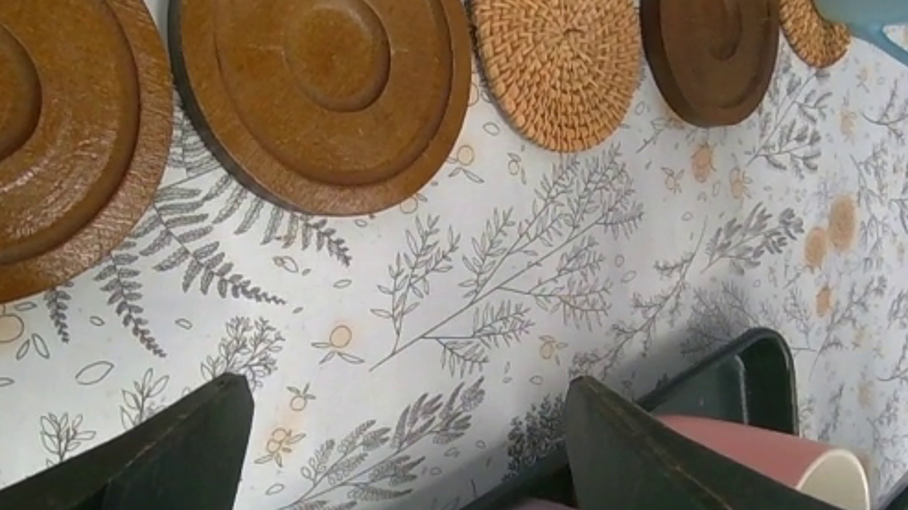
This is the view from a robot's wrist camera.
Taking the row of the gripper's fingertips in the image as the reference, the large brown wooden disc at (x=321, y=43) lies above it.
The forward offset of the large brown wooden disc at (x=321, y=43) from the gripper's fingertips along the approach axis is 13 cm.
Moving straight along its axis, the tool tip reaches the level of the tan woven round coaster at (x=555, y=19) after 20 cm.
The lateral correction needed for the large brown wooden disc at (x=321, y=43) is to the left.
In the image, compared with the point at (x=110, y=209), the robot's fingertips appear lower.
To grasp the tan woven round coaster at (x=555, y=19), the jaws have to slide right.
